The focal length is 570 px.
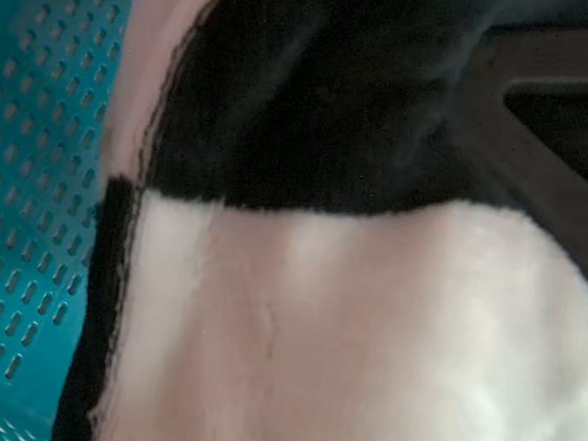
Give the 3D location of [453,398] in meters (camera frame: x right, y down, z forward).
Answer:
(0.024, 0.026, 0.092)

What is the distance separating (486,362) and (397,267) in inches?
0.77

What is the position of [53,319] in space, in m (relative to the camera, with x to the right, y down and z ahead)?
(-0.110, 0.042, 0.243)

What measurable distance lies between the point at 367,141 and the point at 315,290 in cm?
2.3

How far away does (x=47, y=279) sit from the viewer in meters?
0.240

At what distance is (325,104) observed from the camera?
9.9 centimetres

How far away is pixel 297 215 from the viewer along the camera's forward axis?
95 mm

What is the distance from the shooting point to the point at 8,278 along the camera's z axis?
226 millimetres

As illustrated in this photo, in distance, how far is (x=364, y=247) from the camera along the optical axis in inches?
3.73

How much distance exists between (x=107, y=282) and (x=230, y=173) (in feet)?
0.089

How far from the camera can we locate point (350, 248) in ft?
0.311

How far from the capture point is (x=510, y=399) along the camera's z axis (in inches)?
3.76

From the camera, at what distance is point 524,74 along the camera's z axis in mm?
112

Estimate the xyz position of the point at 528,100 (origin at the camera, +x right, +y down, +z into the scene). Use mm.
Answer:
(39, -18, 115)

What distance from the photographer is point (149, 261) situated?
0.093m
